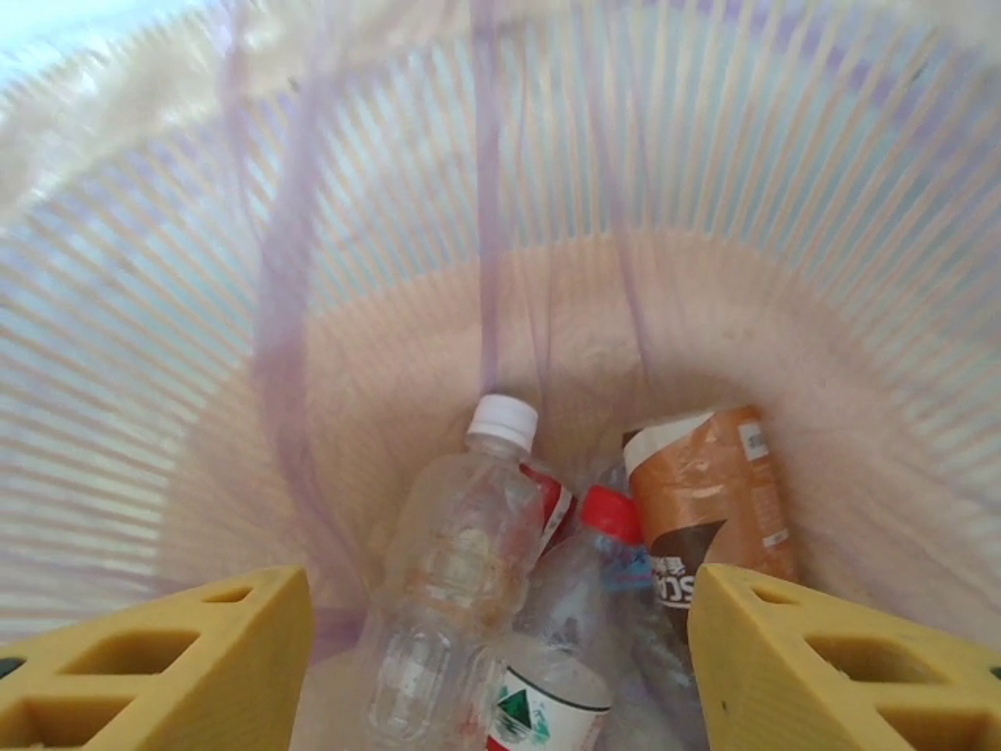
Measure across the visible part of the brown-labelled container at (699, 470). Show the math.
True size ≈ 5.5 cm
Opposite edges: (645, 539), (780, 504)
Apparent size = √((780 - 645)² + (539 - 504)²) = 139 px
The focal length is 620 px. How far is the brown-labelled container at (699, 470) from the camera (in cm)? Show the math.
Distance from the camera = focal length · true size / apparent size = 620 · 5.5 / 139 = 24.5 cm
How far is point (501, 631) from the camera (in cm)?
27.5
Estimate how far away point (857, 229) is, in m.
0.159
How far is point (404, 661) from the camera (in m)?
0.258
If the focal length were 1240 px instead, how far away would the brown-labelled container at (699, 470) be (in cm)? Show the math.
Distance from the camera = focal length · true size / apparent size = 1240 · 5.5 / 139 = 49.1 cm
